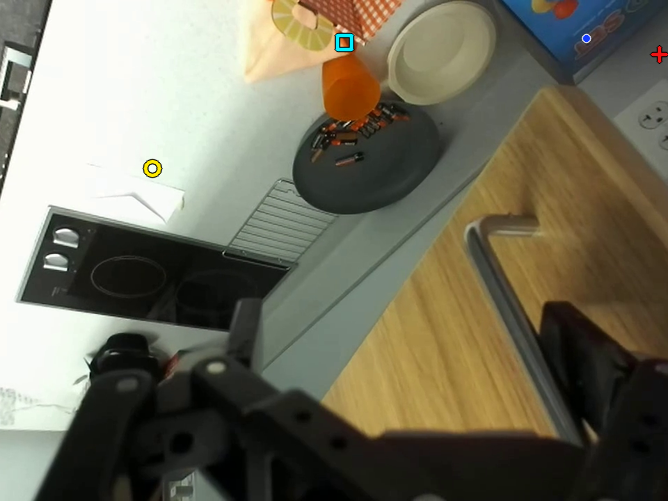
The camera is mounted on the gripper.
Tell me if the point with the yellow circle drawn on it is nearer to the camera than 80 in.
yes
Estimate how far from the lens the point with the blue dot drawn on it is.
23.5 in
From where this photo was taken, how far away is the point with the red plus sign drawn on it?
25.9 in
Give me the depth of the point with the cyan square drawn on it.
27.1 in
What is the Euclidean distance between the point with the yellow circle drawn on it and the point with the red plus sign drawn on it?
28.6 in
